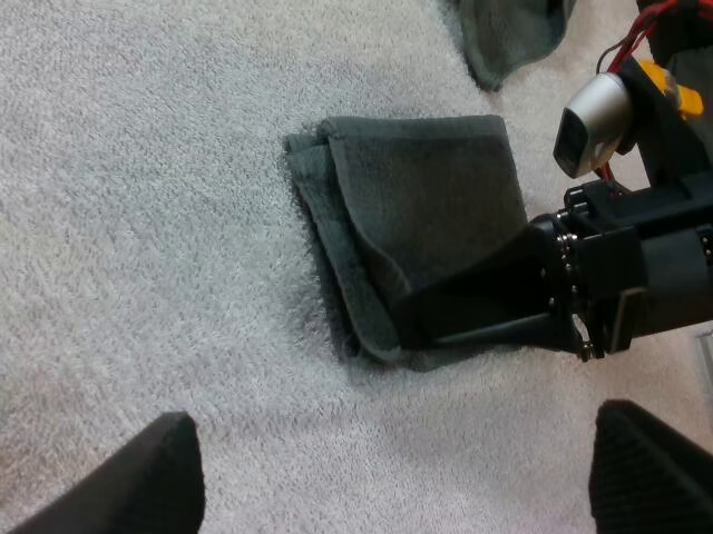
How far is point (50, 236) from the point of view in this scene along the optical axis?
0.271m

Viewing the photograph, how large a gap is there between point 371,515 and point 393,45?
279 millimetres

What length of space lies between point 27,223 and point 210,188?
8.2 centimetres

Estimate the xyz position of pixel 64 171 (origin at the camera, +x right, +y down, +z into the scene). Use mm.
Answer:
(-125, -44, 280)

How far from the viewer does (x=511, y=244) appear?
26.8 centimetres

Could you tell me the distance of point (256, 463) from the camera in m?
0.301

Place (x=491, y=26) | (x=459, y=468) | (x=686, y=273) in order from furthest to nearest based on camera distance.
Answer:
(x=491, y=26)
(x=459, y=468)
(x=686, y=273)

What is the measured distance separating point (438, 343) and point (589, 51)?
1.318 ft

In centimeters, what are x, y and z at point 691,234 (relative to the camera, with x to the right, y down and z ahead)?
(11.5, -1.6, 24.5)

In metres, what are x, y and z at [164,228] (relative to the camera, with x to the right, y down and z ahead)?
(-0.091, -0.023, 0.301)

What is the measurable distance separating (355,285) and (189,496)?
0.257m

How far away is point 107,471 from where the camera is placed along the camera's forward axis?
78mm

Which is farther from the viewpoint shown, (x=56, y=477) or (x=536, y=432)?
(x=536, y=432)

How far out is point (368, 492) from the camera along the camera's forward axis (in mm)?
335

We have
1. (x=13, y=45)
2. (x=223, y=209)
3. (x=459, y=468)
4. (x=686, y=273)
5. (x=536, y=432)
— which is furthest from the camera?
(x=536, y=432)

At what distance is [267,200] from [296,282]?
0.043 metres

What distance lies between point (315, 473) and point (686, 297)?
178 millimetres

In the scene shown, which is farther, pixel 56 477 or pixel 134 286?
pixel 134 286

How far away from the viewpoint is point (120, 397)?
0.893 feet

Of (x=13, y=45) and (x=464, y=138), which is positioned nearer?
(x=13, y=45)

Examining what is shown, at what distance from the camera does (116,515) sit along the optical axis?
0.070 m

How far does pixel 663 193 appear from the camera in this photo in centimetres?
25.6

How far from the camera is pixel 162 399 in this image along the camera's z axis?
28.2cm
